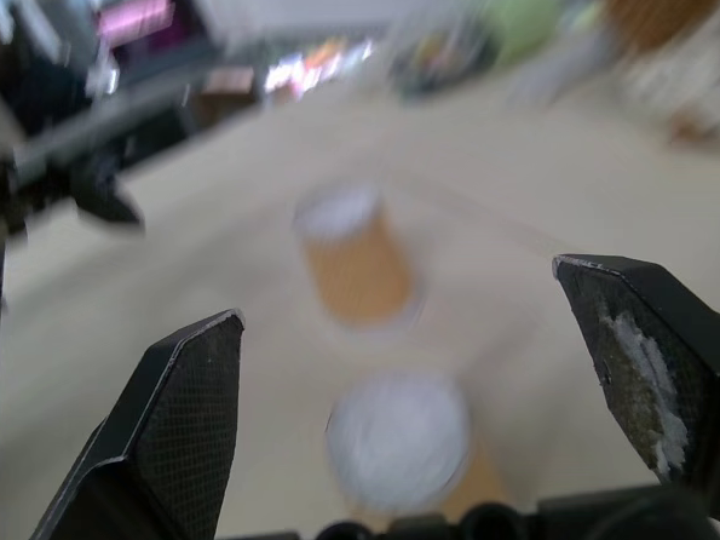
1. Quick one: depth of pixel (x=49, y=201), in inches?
11.3 in
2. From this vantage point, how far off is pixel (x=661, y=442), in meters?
0.068 m
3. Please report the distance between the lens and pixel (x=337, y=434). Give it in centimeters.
15.6 cm
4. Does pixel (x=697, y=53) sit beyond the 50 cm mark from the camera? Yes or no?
no
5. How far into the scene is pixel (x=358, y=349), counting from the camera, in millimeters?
290 mm
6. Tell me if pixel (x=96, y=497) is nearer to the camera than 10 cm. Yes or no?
yes
